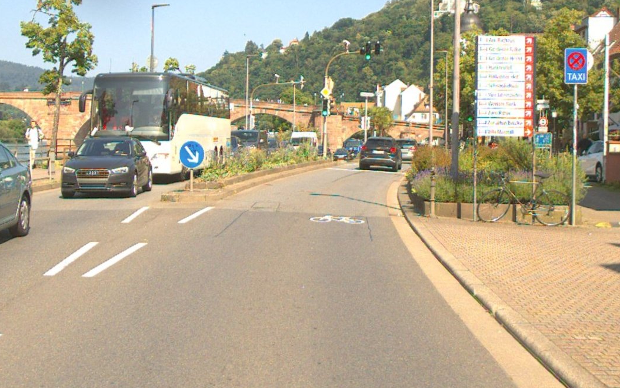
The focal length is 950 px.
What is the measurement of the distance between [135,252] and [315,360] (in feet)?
19.5

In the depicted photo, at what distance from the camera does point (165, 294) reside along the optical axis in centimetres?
920

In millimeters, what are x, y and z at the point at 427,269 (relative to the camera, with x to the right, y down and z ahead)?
(1364, 833, 11215)

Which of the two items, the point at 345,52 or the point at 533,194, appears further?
the point at 345,52

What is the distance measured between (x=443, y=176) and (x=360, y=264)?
25.5ft

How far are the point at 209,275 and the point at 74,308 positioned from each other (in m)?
2.23

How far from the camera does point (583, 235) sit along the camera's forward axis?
1528 centimetres

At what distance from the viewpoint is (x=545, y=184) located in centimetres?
1837

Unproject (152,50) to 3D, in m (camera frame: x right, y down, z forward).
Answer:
(-7.32, -6.35, 43.70)

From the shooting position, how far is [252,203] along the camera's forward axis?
20.2 m

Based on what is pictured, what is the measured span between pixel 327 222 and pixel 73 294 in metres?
8.31

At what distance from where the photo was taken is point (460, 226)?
15878mm

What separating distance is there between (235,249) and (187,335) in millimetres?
5447

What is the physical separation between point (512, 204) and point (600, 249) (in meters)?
4.95

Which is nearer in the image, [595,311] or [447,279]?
[595,311]

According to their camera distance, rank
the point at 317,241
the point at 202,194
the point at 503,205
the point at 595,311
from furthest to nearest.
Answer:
the point at 202,194 → the point at 503,205 → the point at 317,241 → the point at 595,311

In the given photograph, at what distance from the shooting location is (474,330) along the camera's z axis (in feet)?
25.1

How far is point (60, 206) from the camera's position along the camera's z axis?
19.4 metres

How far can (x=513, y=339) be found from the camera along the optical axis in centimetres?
738

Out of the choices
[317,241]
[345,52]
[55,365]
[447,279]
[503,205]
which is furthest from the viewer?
[345,52]

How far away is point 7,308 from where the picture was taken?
8271mm

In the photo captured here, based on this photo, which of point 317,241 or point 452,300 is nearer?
point 452,300

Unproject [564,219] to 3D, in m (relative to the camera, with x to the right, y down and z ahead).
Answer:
(4.73, 0.46, 17.95)
